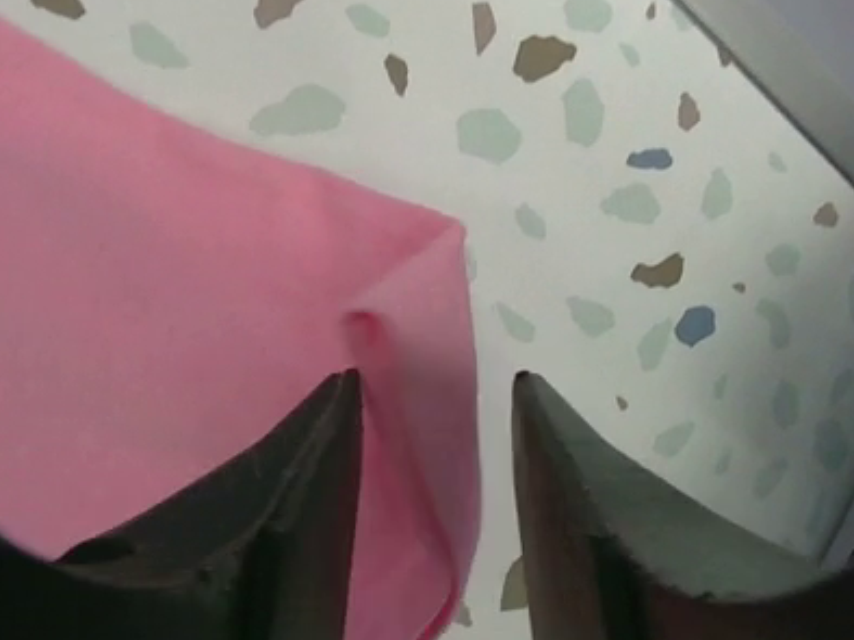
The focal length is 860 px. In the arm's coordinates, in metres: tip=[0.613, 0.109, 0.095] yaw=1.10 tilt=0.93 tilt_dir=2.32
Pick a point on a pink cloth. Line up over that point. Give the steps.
Pink cloth: at (27, 300)
Going straight down, the gripper lands at: (316, 356)
Gap right in the picture ≈ -0.066 m
Gap up in the picture ≈ 0.015 m
Picture right, in the arm's axes = (cos(yaw), sin(yaw)) = (cos(1.10), sin(1.10)) = (0.454, 0.891)
Picture up, in the arm's axes = (-sin(yaw), cos(yaw)) = (-0.891, 0.454)
Move = gap right × picture right + gap up × picture up = -0.066 × (0.454, 0.891) + 0.015 × (-0.891, 0.454) = (-0.043, -0.052) m
Target = tip + move = (0.613, 0.109) + (-0.043, -0.052) = (0.570, 0.057) m
Distance to move = √((-0.043)² + (-0.052)²) = 0.067 m
Lined up to begin with (within 0.02 m)? 0.067 ≥ 0.02, so no
